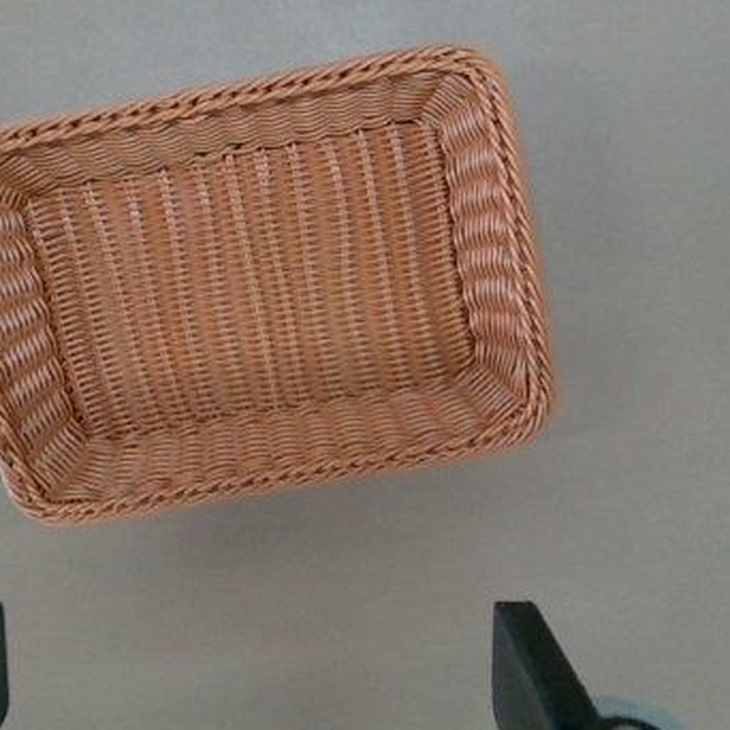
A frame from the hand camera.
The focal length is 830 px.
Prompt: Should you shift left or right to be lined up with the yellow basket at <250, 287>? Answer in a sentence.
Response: With respect to the fingers, the yellow basket at <250, 287> is located on the left.

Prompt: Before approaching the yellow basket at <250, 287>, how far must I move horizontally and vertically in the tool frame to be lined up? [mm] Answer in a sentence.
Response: Aligning the claw with the yellow basket at <250, 287> in the end effector's frame takes 25 mm left and 43 mm up.

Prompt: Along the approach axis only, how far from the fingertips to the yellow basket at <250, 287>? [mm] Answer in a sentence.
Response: To be level with the yellow basket at <250, 287>, the gripper must still advance 382 mm.

